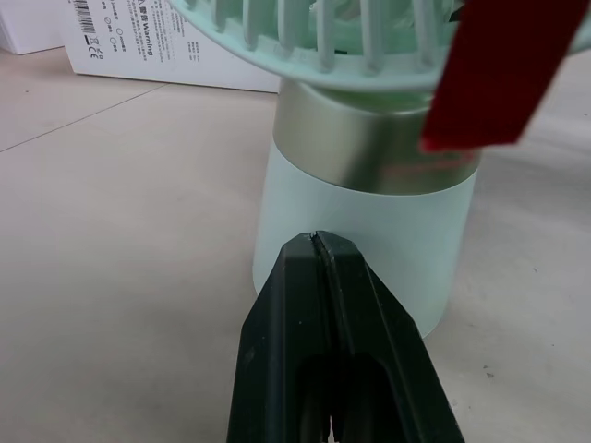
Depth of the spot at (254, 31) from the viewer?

Approximately 0.065 m.

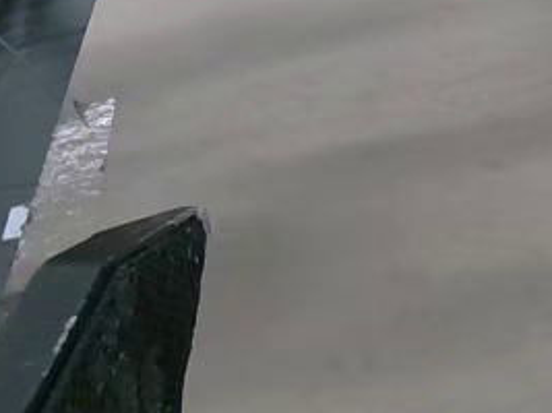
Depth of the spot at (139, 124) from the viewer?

Approximately 0.342 m.

